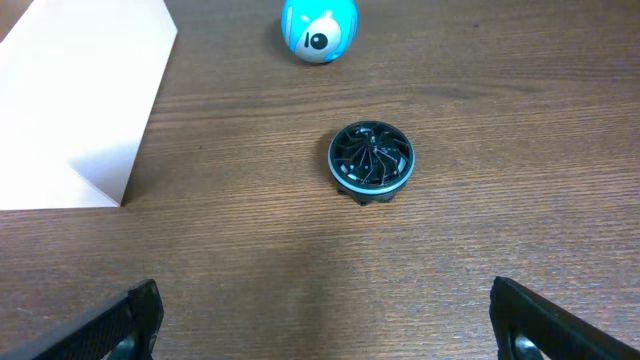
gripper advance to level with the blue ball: 0.185 metres
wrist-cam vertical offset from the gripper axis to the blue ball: 0.078 metres up
